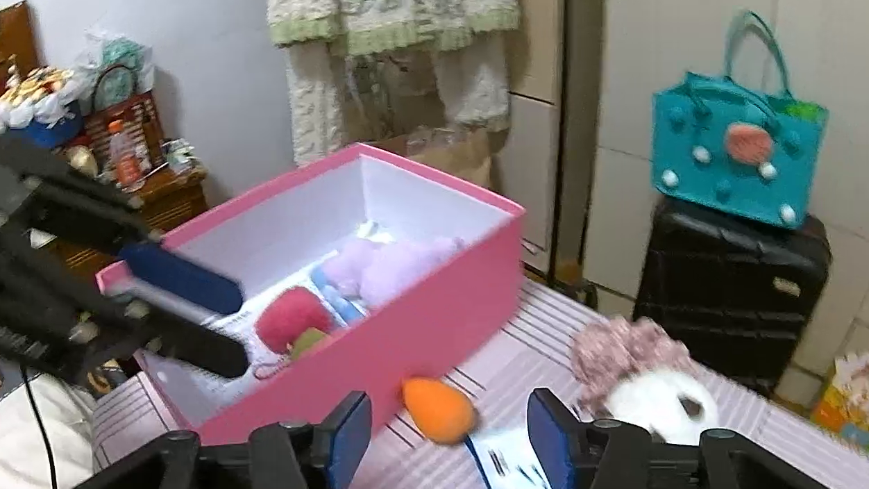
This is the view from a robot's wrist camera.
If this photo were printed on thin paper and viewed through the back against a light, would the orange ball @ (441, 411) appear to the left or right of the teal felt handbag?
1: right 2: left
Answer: 1
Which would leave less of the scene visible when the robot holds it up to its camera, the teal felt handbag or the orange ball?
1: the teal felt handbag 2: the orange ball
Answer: 1
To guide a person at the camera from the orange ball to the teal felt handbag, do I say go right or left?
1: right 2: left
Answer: 1
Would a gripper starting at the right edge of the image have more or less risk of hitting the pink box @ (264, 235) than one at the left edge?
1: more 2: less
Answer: 2
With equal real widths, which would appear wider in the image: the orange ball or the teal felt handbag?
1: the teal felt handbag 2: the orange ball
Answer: 2
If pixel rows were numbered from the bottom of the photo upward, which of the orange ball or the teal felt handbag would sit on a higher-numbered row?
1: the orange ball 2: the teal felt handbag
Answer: 2
